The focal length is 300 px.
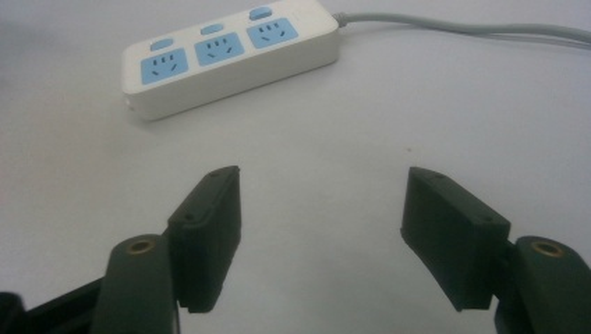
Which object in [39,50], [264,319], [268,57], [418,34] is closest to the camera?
[264,319]

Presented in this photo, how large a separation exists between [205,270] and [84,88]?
280mm

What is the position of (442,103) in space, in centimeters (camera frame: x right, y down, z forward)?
(10.1, -4.3, 20.7)

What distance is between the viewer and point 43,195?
202 mm

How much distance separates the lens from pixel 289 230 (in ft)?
0.543

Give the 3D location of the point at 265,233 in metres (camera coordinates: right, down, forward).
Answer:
(-0.016, 0.036, 0.166)

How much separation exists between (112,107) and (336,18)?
0.202m

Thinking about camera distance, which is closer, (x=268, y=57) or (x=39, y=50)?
(x=268, y=57)

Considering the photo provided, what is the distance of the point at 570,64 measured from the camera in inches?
8.46

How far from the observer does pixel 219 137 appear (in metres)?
0.215

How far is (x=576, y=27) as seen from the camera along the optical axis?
0.785ft

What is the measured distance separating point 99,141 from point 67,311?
0.657ft

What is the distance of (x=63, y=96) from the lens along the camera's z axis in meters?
0.268

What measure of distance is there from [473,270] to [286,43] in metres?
0.196

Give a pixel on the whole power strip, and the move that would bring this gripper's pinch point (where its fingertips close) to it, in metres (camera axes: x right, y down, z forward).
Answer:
(227, 56), offset (-0.058, -0.087, 0.107)

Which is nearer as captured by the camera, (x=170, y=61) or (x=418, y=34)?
(x=170, y=61)

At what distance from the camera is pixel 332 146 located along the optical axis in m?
0.196

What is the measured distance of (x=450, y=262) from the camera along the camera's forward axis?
0.076 metres
